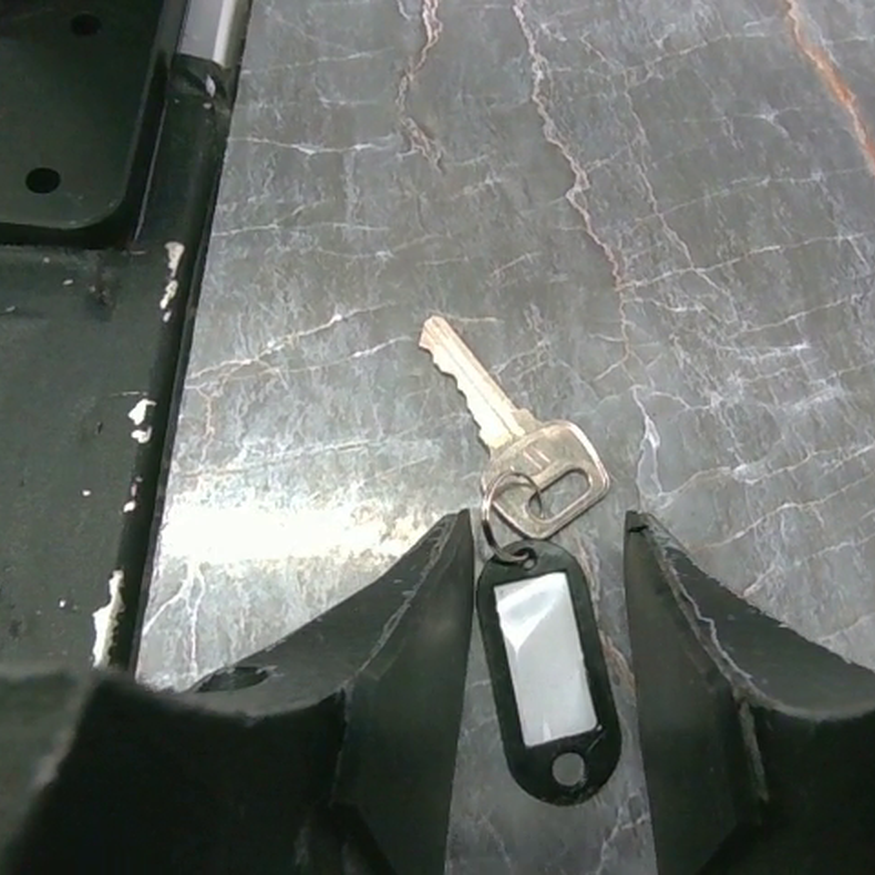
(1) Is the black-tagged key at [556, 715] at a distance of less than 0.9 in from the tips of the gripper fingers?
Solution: no
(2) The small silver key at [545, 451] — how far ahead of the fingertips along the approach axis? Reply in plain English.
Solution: Depth-wise, along the approach, the small silver key at [545, 451] lies in front of the fingers by 0.8 in.
